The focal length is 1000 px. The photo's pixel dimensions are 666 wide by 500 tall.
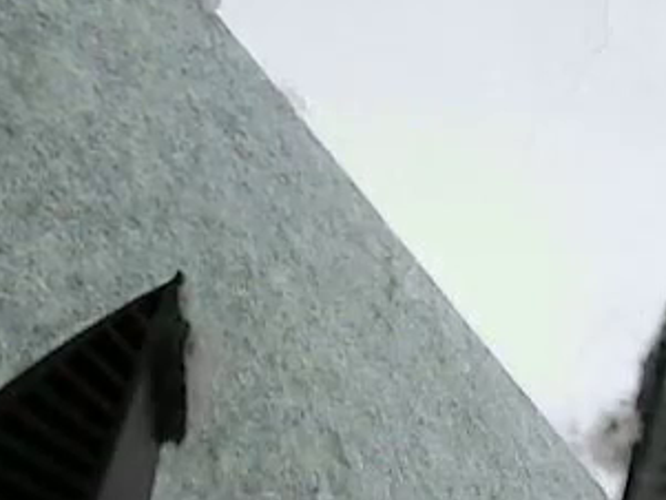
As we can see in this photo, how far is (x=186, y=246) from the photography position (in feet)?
1.132

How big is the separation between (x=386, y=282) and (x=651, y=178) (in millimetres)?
128

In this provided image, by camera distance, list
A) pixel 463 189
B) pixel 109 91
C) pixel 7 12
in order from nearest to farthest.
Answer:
pixel 7 12 → pixel 109 91 → pixel 463 189

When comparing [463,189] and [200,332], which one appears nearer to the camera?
[200,332]

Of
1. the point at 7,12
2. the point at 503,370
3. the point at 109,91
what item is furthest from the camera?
the point at 503,370

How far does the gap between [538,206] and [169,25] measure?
0.640 ft

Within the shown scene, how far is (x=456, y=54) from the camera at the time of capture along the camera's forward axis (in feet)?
1.473

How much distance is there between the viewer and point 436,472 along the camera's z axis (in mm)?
418

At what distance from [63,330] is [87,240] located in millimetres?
37

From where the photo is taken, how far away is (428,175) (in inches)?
19.01

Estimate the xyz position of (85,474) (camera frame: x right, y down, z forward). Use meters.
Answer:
(-0.024, 0.022, 0.098)

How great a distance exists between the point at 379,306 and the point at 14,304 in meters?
0.213

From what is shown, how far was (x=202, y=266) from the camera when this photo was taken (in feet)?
1.138

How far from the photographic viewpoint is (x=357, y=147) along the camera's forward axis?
48.1cm

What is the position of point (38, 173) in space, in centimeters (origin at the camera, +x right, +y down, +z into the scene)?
(-9.0, -2.3, 29.6)

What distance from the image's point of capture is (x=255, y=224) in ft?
1.283

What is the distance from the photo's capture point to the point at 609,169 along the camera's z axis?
0.468 m

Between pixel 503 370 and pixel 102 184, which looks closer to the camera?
pixel 102 184

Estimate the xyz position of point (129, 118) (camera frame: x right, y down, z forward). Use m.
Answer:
(-0.073, -0.047, 0.351)

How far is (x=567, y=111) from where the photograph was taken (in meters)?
0.456

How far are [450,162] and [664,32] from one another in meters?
0.108

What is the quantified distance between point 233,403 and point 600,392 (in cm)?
27.1

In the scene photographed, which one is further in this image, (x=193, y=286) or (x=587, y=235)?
(x=587, y=235)
